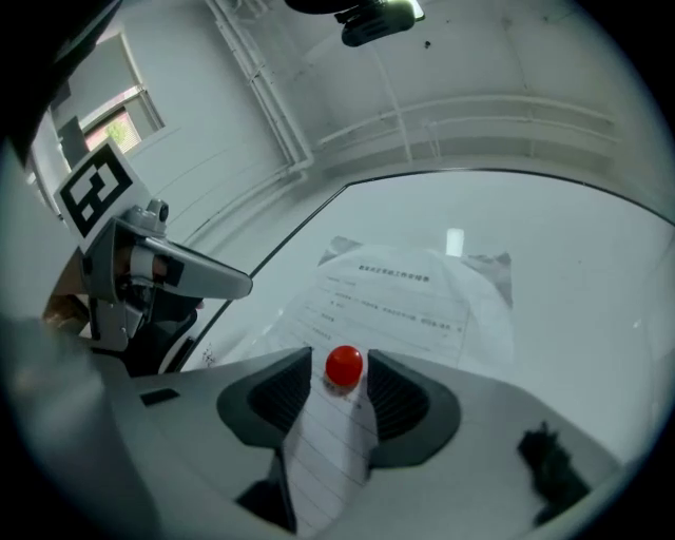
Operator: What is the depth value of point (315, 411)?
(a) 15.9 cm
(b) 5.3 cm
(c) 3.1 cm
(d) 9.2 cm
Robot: d
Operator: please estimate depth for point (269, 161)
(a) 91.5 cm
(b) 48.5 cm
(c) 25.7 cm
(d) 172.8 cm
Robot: d
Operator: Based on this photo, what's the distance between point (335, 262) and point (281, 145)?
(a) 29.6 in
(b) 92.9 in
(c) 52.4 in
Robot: b
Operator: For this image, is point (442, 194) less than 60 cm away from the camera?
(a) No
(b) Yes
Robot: b
